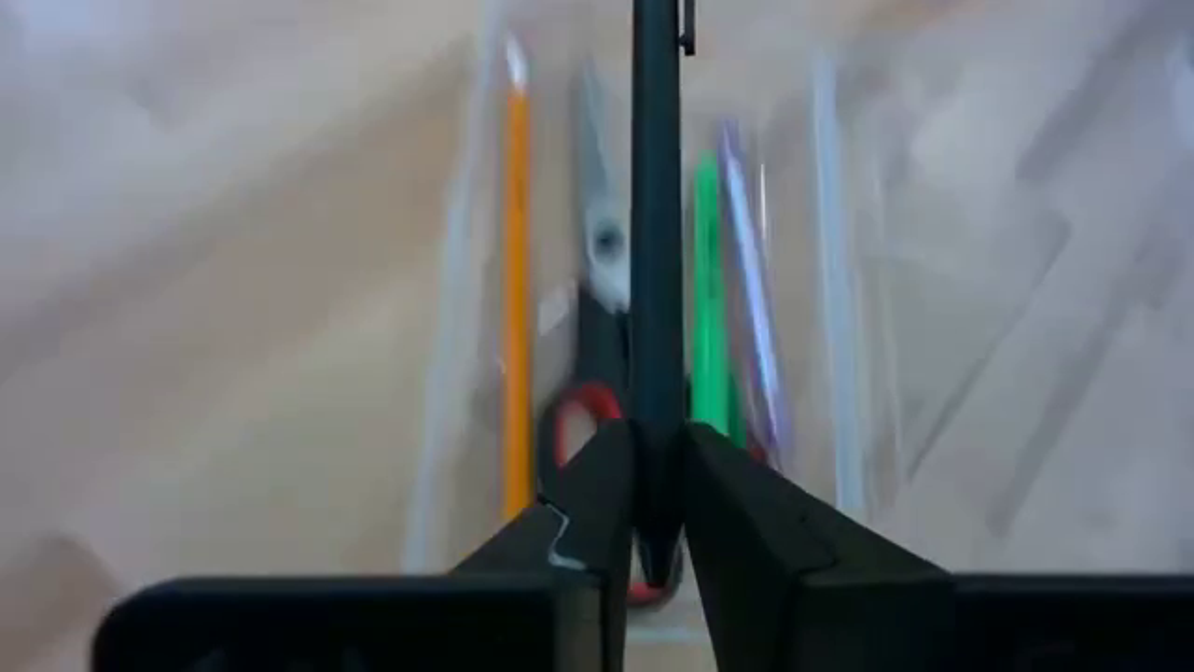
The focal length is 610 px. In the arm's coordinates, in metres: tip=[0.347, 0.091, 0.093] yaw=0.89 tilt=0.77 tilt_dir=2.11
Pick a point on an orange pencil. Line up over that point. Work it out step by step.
Orange pencil: pixel (515, 450)
Spot straight below the gripper: (658, 447)
Error right in the picture ~ -0.011 m
Error up in the picture ~ 0.013 m
Picture right, in the arm's axes = (cos(yaw), sin(yaw)) = (cos(0.89), sin(0.89)) = (0.629, 0.777)
Picture up, in the arm's axes = (-sin(yaw), cos(yaw)) = (-0.777, 0.629)
Move = error right * picture right + error up * picture up = -0.011 * (0.629, 0.777) + 0.013 * (-0.777, 0.629) = (-0.017, 0.000) m
New position = tip + move = (0.347, 0.091) + (-0.017, 0.000) = (0.330, 0.091) m
Distance to move = sqrt((-0.017)**2 + 0.000**2) = 0.017 m
Lined up before the move (within 0.02 m)? 0.017 < 0.02, so yes
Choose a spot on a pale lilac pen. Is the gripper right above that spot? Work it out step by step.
Pale lilac pen: pixel (765, 394)
Spot straight below the gripper: (658, 447)
Error right in the picture ~ 0.076 m
Error up in the picture ~ 0.037 m
Picture right, in the arm's axes = (cos(yaw), sin(yaw)) = (cos(0.89), sin(0.89)) = (0.629, 0.777)
Picture up, in the arm's axes = (-sin(yaw), cos(yaw)) = (-0.777, 0.629)
Move = error right * picture right + error up * picture up = 0.076 * (0.629, 0.777) + 0.037 * (-0.777, 0.629) = (0.019, 0.082) m
New position = tip + move = (0.347, 0.091) + (0.019, 0.082) = (0.366, 0.173) m
Distance to move = sqrt(0.019**2 + 0.082**2) = 0.084 m
Lined up (within 0.02 m)? 0.084 >= 0.02, so no
